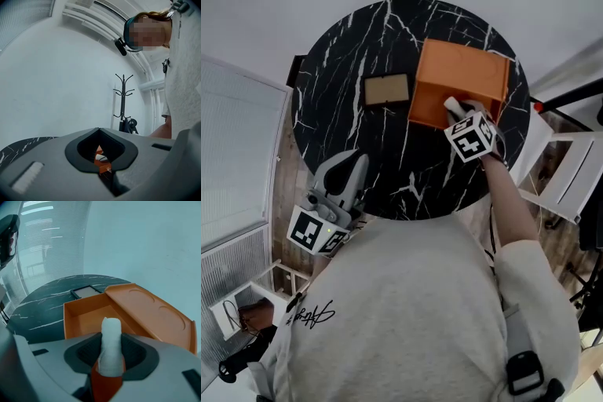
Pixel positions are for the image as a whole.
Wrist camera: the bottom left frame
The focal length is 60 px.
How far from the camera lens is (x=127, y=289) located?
0.20 meters

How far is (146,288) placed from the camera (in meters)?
0.42

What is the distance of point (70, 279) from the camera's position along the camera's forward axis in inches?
17.90

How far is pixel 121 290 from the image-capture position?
194 mm

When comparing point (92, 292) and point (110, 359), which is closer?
point (110, 359)

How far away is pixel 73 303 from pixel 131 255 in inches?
24.48

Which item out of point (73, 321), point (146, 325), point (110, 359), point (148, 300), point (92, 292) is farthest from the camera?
point (92, 292)

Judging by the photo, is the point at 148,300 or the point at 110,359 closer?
the point at 110,359

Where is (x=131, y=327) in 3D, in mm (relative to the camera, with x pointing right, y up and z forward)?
(86, -75, 159)

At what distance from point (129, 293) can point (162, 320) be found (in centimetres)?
12.2

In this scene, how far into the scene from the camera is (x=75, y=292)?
1.001ft

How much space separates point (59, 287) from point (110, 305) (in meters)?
0.33

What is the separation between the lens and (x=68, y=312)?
0.570ft

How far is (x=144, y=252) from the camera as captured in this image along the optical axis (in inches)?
13.69

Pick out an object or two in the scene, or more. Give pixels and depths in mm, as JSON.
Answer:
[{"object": "white wrapped roll", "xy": [111, 340], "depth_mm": 89}]

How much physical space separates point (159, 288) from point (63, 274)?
4.211ft

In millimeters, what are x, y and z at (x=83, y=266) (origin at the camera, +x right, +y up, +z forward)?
(-304, 592, 1038)

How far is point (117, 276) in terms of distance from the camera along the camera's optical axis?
691 millimetres
